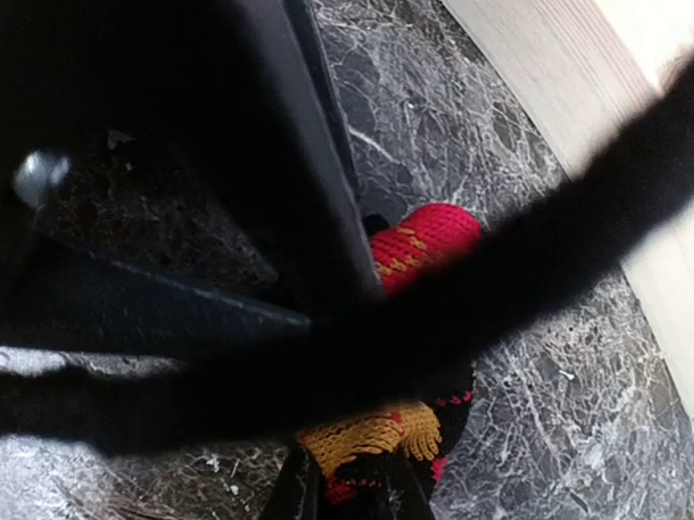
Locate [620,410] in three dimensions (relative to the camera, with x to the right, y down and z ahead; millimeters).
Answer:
(113, 64, 159)

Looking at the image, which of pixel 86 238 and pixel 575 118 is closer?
pixel 86 238

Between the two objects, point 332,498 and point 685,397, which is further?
point 685,397

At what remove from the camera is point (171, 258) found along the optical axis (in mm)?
105

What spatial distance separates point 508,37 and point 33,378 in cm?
18.3

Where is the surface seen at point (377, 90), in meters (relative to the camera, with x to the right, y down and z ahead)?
(0.010, -0.054, 0.137)

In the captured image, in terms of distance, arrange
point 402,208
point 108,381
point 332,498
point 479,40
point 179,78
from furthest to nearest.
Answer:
1. point 479,40
2. point 402,208
3. point 108,381
4. point 332,498
5. point 179,78

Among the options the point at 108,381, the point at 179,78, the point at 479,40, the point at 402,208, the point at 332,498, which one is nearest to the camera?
the point at 179,78

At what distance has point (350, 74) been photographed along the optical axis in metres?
0.134

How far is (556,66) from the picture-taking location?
140mm

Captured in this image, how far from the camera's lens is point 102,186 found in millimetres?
101

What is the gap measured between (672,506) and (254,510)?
212 millimetres

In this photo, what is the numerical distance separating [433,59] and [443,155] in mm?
38

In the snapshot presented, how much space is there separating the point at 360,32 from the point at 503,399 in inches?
5.11

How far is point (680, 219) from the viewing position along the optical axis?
136mm

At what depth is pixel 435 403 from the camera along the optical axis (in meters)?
0.097

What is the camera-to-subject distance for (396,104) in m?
0.139

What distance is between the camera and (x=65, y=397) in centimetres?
9.0

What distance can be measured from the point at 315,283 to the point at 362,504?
3.9 centimetres

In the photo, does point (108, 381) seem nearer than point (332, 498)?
No

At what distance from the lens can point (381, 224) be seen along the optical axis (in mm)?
126

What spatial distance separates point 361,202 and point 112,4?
0.351 ft

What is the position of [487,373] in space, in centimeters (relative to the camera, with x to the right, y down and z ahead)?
(4.4, 3.6, 13.5)
